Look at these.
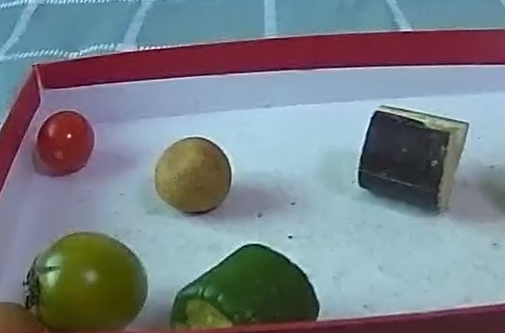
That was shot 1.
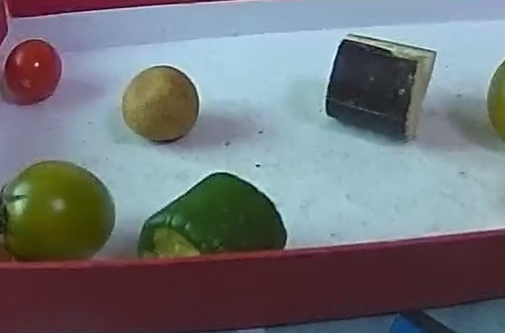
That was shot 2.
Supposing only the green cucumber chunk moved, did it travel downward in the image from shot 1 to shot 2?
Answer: No.
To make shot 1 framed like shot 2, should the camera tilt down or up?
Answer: Down.
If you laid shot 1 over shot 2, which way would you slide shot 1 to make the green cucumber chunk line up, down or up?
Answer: Up.
